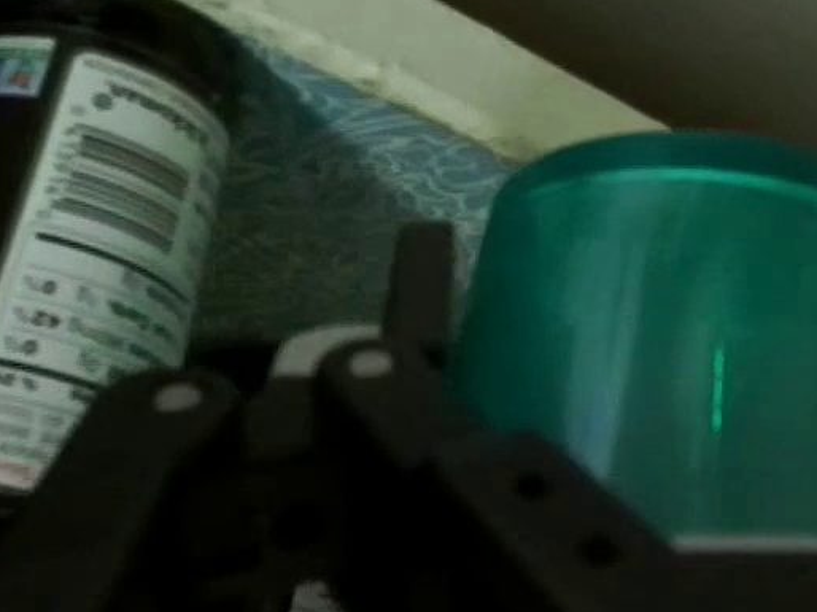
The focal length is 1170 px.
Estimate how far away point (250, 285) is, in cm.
30.1
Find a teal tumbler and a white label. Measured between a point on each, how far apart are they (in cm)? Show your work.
Teal tumbler: pixel (703, 298), depth ≈ 14.7 cm
White label: pixel (96, 282), depth ≈ 16.0 cm
Offset in the image plane ≈ 8.1 cm
Depth offset = 16.0 - 14.7 = 1.3 cm
Distance = √(offset in the image plane² + depth offset²) = √(8.1² + 1.3²) = 8.2 cm
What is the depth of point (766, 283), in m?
0.148
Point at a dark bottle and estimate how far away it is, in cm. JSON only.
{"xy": [89, 67], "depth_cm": 17.0}
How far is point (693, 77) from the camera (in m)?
0.370
